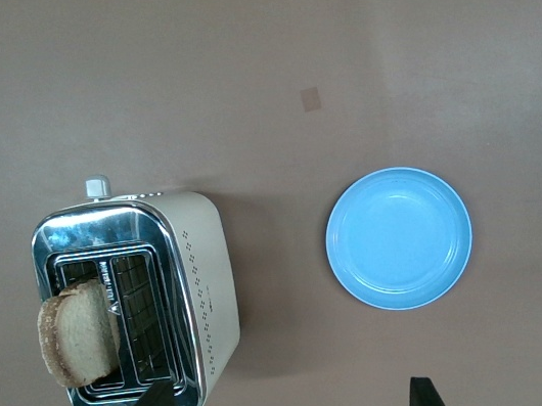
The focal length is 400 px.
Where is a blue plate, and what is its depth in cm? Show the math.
Pixel: (400, 226)
Opposite edges: (326, 238), (471, 238)
Size in pixels = 471 - 326 = 145 px
True size ~ 20.0 cm
Depth = focal length * true size / size in pixels = 400 * 20.0 / 145 = 55.2 cm
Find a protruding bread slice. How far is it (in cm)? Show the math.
Pixel: (77, 328)
Opposite edges: (62, 292), (95, 380)
Size in pixels = sqrt((95 - 62)**2 + (380 - 292)**2) = 94 px
True size ~ 9.6 cm
Depth = focal length * true size / size in pixels = 400 * 9.6 / 94 = 40.9 cm
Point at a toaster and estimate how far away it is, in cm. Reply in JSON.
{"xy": [154, 246], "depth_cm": 39.1}
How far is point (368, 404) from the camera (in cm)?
61.2
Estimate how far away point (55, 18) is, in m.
0.53
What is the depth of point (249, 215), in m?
0.57
